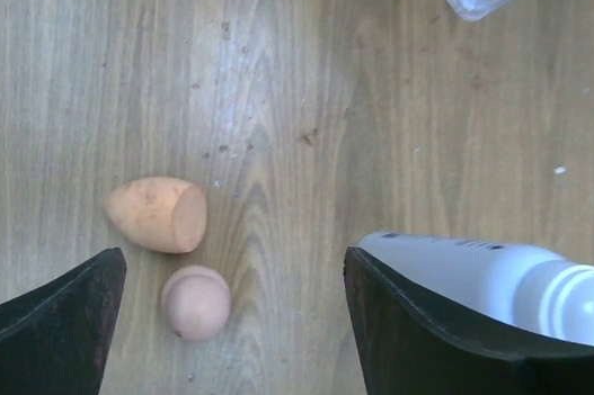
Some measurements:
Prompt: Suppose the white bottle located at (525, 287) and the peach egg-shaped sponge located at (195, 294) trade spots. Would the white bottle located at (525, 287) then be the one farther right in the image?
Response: no

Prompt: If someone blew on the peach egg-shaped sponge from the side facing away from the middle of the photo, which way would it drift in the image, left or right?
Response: right

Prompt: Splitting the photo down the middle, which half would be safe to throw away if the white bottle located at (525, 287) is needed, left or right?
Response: left

